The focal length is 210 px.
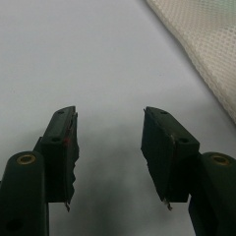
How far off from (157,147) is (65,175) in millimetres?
38

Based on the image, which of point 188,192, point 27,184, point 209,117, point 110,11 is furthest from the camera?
point 110,11

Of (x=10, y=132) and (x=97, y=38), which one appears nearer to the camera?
(x=10, y=132)

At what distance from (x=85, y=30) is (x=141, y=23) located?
0.05 metres

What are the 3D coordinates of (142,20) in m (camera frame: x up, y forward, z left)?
(0.092, 0.205, -0.022)

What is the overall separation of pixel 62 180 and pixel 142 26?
17.1 centimetres

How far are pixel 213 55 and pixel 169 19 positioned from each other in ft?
0.17

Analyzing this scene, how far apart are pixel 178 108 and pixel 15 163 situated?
4.84 inches

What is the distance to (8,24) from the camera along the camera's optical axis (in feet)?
0.59

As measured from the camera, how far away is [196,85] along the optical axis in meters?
0.17

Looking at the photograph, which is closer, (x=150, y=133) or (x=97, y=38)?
(x=150, y=133)

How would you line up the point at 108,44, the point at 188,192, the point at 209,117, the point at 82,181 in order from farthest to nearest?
the point at 108,44
the point at 209,117
the point at 82,181
the point at 188,192

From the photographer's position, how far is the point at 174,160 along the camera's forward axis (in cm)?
7.7

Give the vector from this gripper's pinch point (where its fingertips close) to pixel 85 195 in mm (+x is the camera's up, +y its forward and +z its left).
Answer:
(-36, 6, 13)

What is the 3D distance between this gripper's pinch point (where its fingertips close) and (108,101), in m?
0.04

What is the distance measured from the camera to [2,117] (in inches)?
5.28

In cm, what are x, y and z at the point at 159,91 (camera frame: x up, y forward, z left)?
(1.9, 16.5, -3.1)

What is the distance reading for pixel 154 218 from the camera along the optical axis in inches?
4.71

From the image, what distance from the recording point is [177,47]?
0.19 meters

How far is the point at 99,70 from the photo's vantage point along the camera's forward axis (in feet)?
0.55

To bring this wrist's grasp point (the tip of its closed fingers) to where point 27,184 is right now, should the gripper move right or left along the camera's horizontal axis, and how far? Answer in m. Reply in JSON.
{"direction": "left", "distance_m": 0.020}

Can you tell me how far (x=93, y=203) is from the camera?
11.8 cm

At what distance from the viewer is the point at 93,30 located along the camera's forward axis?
19.0 centimetres

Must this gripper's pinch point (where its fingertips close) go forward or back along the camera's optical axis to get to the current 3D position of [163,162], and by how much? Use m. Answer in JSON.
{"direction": "back", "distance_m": 0.031}

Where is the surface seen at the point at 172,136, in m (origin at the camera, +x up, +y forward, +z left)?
(-0.006, 0.079, -0.019)

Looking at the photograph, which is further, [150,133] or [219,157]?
[150,133]

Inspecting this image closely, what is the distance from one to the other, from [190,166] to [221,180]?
0.046 feet
